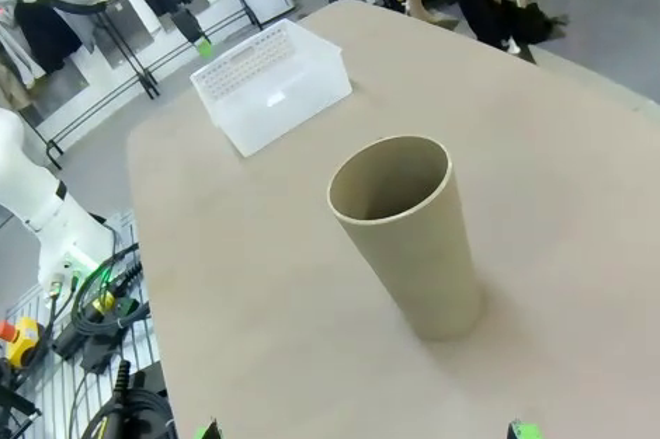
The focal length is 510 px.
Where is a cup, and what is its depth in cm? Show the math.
Location: (406, 237)
Edges: (360, 252), (465, 228)
Span in pixels = sqrt((465 - 360)^2 + (252 - 228)^2) = 108 px
True span: about 7.3 cm
Distance = focal length * true span / span in pixels = 510 * 7.3 / 108 = 34.5 cm
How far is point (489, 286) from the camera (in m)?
0.44
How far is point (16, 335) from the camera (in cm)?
82.6
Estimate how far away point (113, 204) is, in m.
2.66
